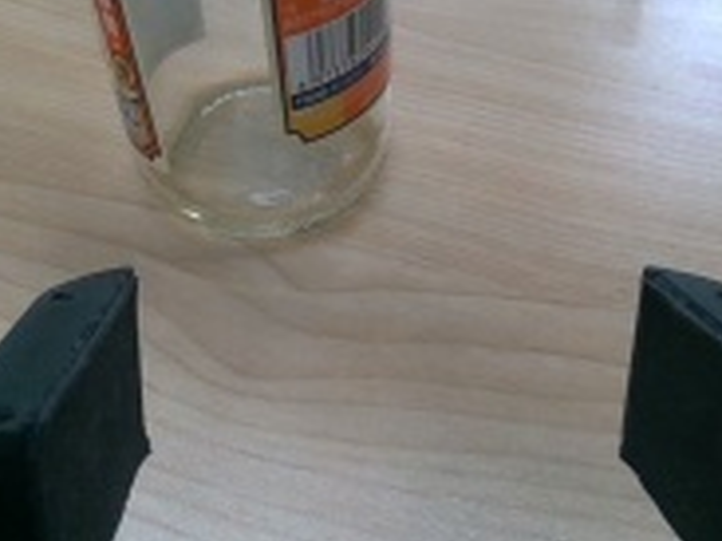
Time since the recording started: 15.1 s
Question: Tell me the distance between the surface at (x=329, y=306) and the surface at (x=621, y=9). Roughly is fine. Don't use digits.
Answer: Fourteen centimetres

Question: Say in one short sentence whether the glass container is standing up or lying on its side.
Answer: The glass container is standing upright.

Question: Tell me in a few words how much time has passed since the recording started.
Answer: 15.1 seconds

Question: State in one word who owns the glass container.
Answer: Unknown

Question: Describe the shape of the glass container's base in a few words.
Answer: Round, like a circle

Question: what's the real distance the bottle at (x=266, y=25) to the surface at (x=439, y=21)
Roughly is fine. Don't use digits.
Answer: Eleven centimetres

Question: Determine whether the surface at (x=439, y=21) is positioned farther from the camera than the surface at (x=400, y=491).
Answer: Yes

